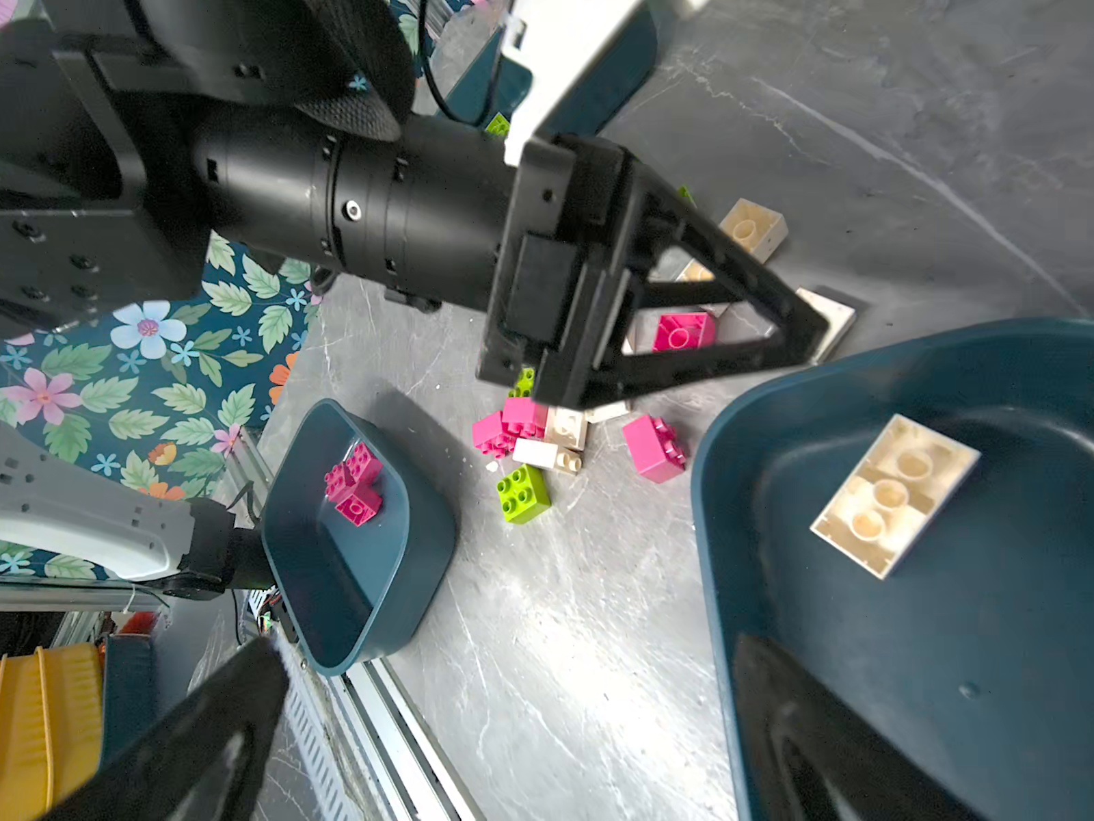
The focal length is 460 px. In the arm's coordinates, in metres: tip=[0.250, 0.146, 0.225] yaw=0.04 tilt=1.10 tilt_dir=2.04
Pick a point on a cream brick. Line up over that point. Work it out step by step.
Cream brick: at (895, 494)
Going straight down, the gripper lands at: (754, 649)
Offset right in the picture ≈ 0.078 m
Offset up in the picture ≈ 0.057 m
Picture right, in the arm's axes = (cos(yaw), sin(yaw)) = (cos(0.04), sin(0.04)) = (0.999, 0.040)
Picture up, in the arm's axes = (-sin(yaw), cos(yaw)) = (-0.040, 0.999)
Move = offset right × picture right + offset up × picture up = 0.078 × (0.999, 0.040) + 0.057 × (-0.040, 0.999) = (0.076, 0.060) m
Target = tip + move = (0.250, 0.146) + (0.076, 0.060) = (0.326, 0.206) m
Distance to move = √(0.076² + 0.060²) = 0.097 m
Lined up to begin with (within 0.02 m)? 0.097 ≥ 0.02, so no
